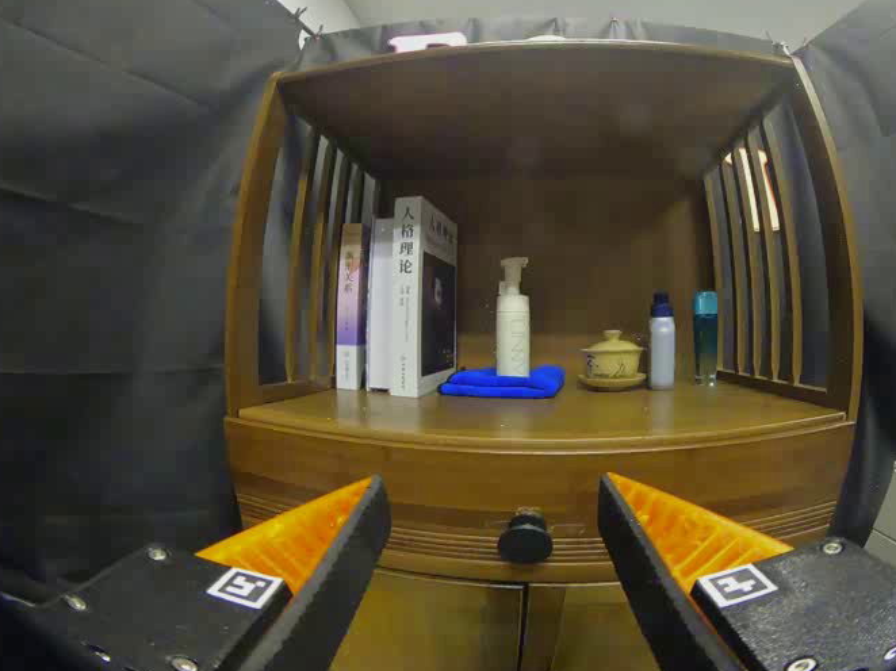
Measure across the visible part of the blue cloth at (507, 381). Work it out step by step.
True span ≈ 14.0 cm
Endpoints: (445, 381), (563, 381)
Apparent span = 563 − 445 = 118 px
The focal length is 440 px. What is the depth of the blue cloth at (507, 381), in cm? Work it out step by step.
Depth = focal length × true span / apparent span = 440 × 14.0 / 118 = 52.2 cm
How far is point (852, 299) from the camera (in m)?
0.281
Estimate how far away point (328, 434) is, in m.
0.322
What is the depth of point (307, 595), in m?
0.069
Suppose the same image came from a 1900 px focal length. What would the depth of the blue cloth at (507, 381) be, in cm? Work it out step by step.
Depth = focal length × true span / apparent span = 1900 × 14.0 / 118 = 225.4 cm
